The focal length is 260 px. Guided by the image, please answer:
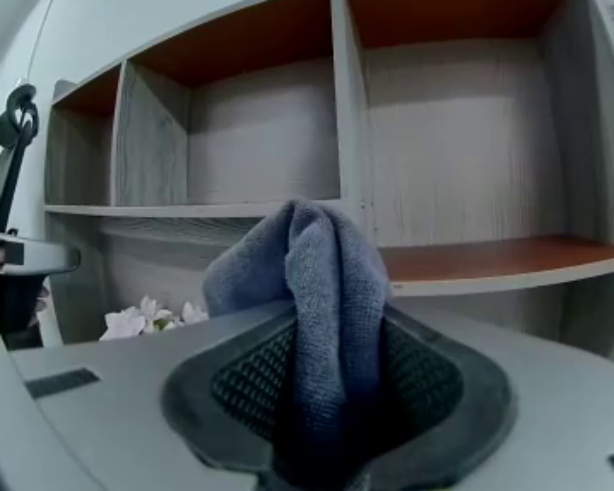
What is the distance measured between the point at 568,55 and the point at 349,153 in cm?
27.7

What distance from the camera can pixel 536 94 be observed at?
0.210 meters

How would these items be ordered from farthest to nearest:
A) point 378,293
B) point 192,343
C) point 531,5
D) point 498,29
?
point 498,29 → point 531,5 → point 378,293 → point 192,343

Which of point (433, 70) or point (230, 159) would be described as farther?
point (230, 159)

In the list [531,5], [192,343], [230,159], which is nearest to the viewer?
[192,343]

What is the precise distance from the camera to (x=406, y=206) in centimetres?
30.5

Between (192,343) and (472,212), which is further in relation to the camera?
(472,212)

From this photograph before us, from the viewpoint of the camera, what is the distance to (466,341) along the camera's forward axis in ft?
0.230

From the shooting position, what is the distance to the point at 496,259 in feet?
0.664

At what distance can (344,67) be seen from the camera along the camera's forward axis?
172 mm

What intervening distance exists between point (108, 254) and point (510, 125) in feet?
2.570

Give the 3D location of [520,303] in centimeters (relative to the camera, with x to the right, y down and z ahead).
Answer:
(24.6, 8.4, 25.3)

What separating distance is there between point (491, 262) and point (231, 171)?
0.359 m

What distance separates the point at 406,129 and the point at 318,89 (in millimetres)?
133

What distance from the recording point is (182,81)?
1.164 ft

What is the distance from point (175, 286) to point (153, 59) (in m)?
0.374

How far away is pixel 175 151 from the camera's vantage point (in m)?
0.384

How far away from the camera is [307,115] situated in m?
0.324

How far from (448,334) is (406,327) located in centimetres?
1.6

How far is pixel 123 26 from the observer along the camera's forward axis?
44.4 centimetres

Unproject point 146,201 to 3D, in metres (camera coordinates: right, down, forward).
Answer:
(-0.232, -0.053, 0.347)

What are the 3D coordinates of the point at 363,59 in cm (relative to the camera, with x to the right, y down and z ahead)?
(6.6, -22.8, 25.9)
